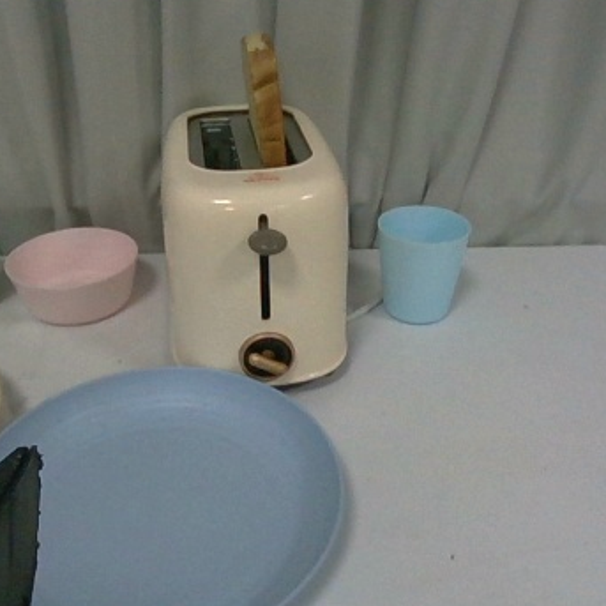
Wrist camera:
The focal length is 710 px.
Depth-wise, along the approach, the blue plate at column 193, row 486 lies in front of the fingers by 0.25 m.
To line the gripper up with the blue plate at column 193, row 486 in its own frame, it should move 0.04 m to the left and 0.26 m down.
